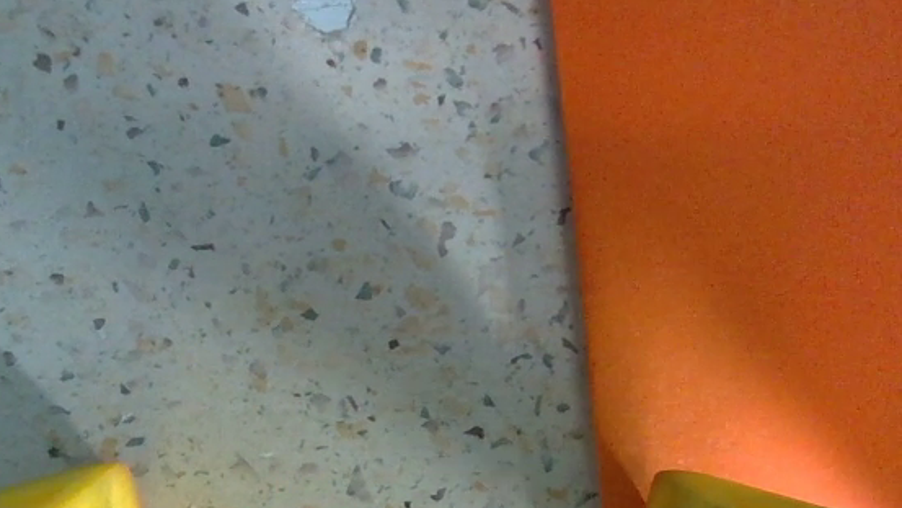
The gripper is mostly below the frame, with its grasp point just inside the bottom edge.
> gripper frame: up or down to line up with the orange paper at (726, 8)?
up
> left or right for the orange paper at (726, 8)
right
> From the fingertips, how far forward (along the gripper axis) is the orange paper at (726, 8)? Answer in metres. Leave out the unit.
0.030
